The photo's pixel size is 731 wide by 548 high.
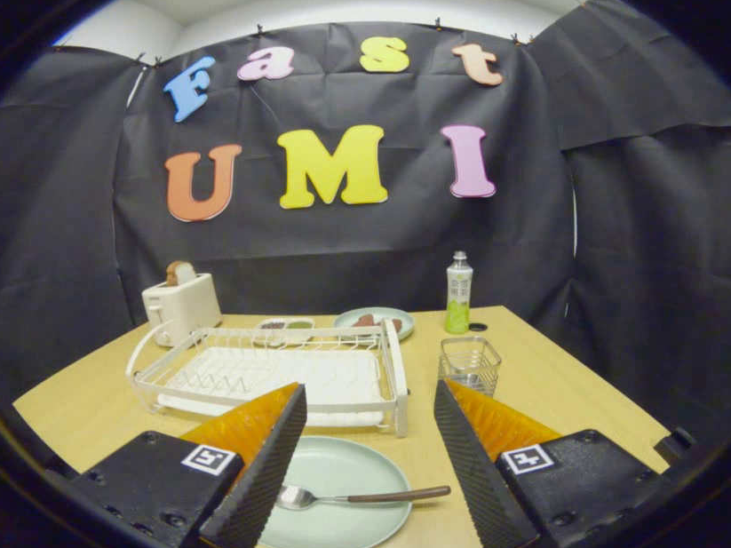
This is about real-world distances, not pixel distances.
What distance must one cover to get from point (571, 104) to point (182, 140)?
1.454m

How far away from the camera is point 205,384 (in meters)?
0.392

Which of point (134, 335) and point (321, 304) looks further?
point (321, 304)

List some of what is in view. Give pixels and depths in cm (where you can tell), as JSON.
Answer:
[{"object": "pale wooden bench", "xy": [90, 409]}, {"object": "pale green round plate", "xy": [342, 528]}, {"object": "cream toaster", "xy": [180, 304], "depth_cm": 53.1}, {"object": "white wire dish rack", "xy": [272, 377]}, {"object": "small clear wire basket", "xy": [469, 363]}]

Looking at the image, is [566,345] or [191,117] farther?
[566,345]

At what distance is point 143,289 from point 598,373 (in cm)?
169.0

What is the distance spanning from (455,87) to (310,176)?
0.658 m

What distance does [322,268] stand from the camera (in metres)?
0.879

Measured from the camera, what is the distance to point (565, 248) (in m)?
0.843

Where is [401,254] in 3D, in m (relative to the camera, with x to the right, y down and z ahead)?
(0.112, -0.069, 0.880)

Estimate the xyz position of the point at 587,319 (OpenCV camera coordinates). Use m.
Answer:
(0.782, 0.184, 0.771)

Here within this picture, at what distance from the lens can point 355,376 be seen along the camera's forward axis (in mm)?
446

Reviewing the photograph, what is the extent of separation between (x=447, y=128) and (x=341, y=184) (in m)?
0.422

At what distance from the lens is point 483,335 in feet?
1.910

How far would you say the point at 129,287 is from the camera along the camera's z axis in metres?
0.838

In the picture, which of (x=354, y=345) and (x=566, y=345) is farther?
(x=566, y=345)

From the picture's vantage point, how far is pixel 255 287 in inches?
34.58

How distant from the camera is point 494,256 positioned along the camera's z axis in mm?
887
